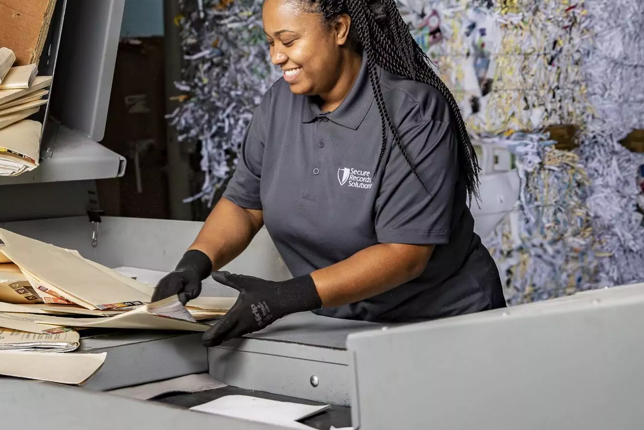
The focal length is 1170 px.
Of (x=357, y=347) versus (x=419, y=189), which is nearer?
(x=357, y=347)

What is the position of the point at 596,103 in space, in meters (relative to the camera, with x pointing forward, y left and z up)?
(5.83, -1.32, 0.54)

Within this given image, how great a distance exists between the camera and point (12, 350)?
1.85 meters

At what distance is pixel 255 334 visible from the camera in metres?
2.10

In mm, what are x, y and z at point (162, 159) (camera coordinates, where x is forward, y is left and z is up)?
(5099, 695, 243)

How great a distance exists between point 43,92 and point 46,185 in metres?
0.26

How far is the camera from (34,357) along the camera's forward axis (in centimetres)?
183

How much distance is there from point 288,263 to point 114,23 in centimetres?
86

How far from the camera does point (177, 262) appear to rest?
2.92m

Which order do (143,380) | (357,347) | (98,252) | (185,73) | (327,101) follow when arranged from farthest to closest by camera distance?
(185,73), (98,252), (327,101), (143,380), (357,347)

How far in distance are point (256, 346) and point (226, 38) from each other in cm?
270

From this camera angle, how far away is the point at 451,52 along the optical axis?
4729 millimetres

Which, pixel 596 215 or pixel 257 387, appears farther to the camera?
pixel 596 215

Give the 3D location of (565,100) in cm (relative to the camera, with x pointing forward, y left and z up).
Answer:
(555, -112, 53)

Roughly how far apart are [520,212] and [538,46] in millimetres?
754

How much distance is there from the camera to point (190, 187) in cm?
511

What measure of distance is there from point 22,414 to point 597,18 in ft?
15.5

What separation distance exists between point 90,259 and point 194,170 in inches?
88.6

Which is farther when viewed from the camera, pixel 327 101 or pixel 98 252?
pixel 98 252

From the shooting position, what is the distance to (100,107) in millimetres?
3050

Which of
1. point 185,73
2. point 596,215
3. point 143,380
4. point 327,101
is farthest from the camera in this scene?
point 596,215

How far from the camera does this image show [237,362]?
6.81 ft

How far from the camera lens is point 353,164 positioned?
2.38 m
